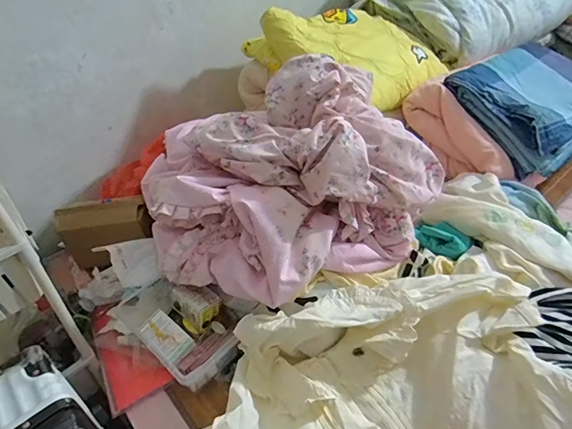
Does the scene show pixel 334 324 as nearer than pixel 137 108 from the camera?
Yes

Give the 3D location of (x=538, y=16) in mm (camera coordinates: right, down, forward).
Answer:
(696, -545, 1117)

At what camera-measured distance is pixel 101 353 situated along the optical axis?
28.55 inches

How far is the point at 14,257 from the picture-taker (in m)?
0.55

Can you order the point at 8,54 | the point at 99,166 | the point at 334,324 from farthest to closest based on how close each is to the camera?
the point at 99,166, the point at 8,54, the point at 334,324

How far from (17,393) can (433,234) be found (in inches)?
26.91

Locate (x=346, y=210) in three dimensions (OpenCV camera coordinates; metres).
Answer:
(0.096, -0.006, 0.633)

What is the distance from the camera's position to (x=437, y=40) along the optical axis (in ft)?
3.49

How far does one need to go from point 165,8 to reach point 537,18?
3.264 ft

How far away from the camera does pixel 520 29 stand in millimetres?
1096

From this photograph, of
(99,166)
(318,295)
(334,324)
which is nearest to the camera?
(334,324)

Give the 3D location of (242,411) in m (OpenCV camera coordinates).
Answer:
(-0.061, 0.274, 0.560)

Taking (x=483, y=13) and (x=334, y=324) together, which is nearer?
(x=334, y=324)

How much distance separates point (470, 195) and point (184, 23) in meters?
0.79

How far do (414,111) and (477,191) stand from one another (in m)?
0.23

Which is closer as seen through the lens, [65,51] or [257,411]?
[257,411]

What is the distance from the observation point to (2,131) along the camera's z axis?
82.1cm

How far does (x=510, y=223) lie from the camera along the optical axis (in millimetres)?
736

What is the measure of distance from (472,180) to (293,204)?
0.43m

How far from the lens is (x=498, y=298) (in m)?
0.64

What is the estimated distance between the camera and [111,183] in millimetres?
968

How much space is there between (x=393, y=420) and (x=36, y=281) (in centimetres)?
56.3

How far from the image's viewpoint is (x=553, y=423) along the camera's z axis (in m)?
0.49
